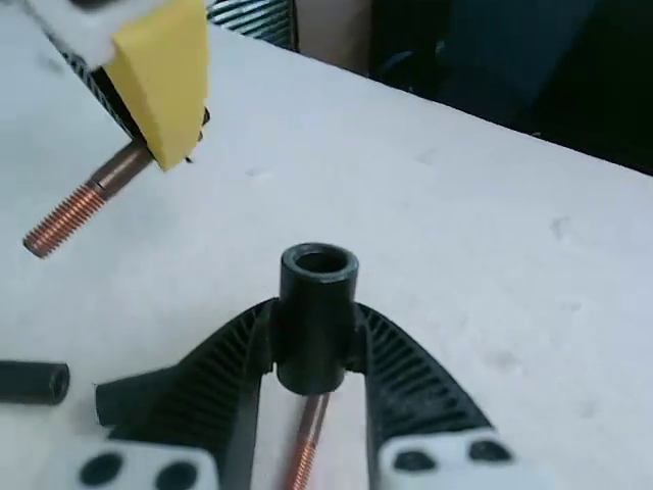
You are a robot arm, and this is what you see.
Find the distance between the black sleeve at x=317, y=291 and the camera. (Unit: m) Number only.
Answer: 0.119
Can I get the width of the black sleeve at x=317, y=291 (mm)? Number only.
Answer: 22
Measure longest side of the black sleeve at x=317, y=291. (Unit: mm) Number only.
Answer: 44
